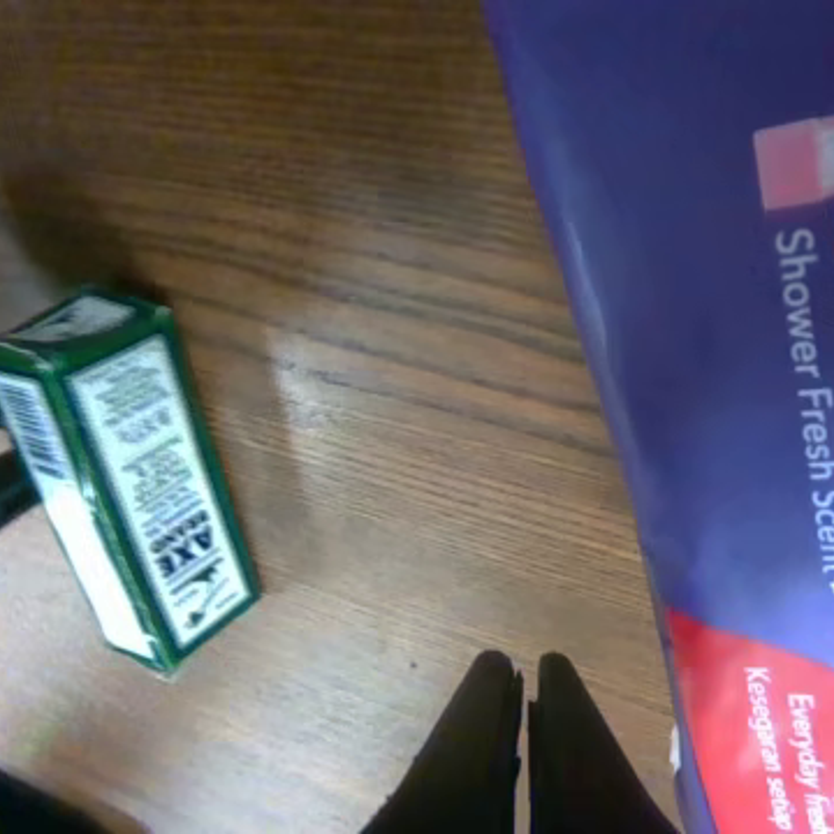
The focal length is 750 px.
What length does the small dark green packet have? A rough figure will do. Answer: I'd put the small dark green packet at 94 mm.
